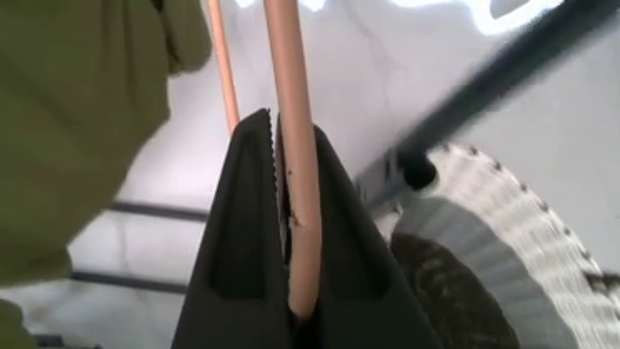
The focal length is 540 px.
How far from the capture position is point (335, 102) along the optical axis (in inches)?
48.47

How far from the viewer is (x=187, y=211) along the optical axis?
1.086 m

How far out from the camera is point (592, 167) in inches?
51.39

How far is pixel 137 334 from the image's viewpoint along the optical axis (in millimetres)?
1017

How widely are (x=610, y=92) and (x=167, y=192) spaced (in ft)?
3.439

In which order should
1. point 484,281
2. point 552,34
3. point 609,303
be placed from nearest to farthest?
1. point 552,34
2. point 609,303
3. point 484,281

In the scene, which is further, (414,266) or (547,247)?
(414,266)

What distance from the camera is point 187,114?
1.137 m

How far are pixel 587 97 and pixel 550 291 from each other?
0.665 m

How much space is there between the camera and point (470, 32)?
1.319 metres

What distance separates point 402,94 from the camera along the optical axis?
1276mm

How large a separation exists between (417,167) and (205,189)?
77.0cm

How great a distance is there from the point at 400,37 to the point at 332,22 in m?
0.165

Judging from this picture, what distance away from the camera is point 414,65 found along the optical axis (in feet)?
4.242

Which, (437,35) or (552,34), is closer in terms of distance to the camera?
(552,34)

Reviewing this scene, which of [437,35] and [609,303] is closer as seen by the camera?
[609,303]

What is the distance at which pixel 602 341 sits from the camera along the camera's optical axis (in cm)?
77.3

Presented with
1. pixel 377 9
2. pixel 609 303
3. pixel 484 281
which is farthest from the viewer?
pixel 377 9

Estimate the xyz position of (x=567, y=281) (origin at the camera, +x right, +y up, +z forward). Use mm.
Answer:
(345, -143, 791)

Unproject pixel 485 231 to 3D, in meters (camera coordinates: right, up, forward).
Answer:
(0.268, -0.086, 0.885)

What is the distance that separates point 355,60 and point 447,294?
54.7 centimetres

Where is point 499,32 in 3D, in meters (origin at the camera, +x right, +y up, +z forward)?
(0.440, 0.336, 1.321)

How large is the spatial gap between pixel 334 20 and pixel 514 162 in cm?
52.0
